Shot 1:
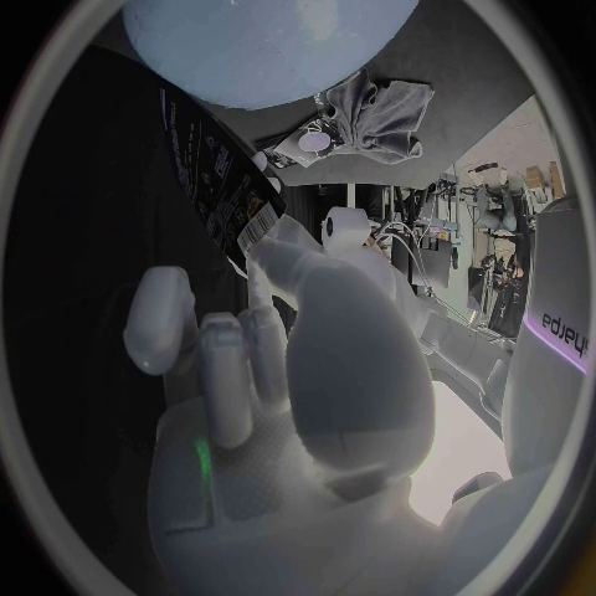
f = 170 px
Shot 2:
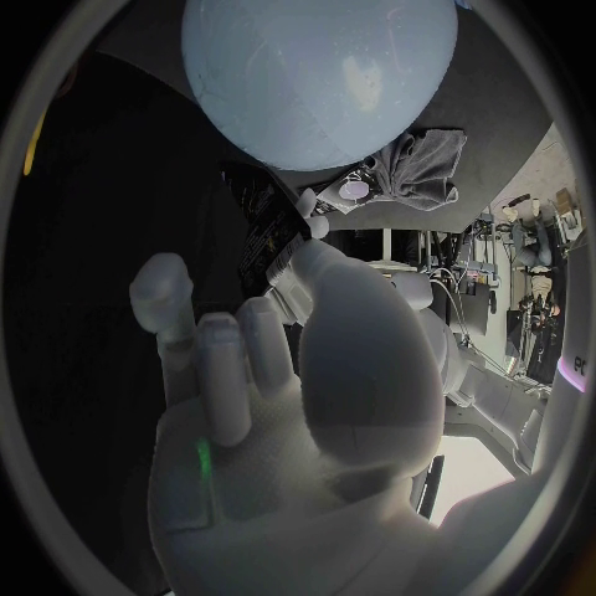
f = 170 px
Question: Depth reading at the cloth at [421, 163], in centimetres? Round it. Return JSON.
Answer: {"estimate_cm": 24}

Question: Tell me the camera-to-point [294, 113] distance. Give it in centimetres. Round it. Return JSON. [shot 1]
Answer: {"estimate_cm": 28}

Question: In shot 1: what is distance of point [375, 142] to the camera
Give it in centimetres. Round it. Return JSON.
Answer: {"estimate_cm": 31}

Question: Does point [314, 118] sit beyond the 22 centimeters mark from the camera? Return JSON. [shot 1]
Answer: {"estimate": true}

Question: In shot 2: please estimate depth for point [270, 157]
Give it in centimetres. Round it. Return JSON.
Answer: {"estimate_cm": 10}

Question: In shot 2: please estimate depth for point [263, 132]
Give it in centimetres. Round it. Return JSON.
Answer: {"estimate_cm": 8}

